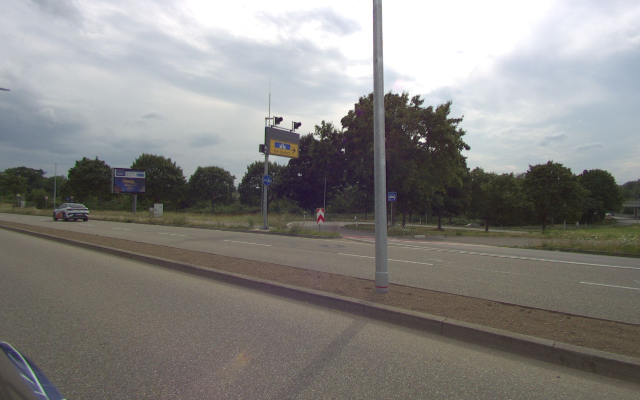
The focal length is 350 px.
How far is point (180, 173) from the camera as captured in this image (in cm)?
7372

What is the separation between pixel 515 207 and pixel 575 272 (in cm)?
5798

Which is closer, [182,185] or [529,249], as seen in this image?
[529,249]

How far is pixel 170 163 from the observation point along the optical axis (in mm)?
72094

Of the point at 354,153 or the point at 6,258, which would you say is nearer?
the point at 6,258

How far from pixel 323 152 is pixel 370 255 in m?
24.2

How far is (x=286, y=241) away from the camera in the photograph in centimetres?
1602

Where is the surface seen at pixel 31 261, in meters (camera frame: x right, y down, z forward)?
(-7.86, 1.63, 9.47)

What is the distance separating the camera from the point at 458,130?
110ft

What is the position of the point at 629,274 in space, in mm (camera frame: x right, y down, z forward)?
(7309, 1705, 8582)

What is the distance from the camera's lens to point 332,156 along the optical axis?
3214 cm

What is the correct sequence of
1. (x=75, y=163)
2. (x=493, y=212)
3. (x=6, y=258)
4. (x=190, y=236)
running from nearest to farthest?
(x=6, y=258), (x=190, y=236), (x=493, y=212), (x=75, y=163)

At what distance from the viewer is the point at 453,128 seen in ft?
90.9

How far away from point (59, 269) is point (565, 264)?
1308 centimetres

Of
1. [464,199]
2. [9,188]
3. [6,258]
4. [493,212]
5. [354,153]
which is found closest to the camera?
[6,258]

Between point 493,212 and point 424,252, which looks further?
point 493,212

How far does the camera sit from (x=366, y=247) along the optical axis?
14.0 meters

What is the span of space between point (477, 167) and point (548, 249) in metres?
53.1

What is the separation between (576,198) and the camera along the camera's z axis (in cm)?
6166

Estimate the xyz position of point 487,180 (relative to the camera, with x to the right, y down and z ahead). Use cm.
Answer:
(2837, -319, 6083)

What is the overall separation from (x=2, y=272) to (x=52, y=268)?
942 mm

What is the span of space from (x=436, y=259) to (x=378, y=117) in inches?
258

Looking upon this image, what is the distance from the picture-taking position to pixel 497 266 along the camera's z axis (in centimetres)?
950
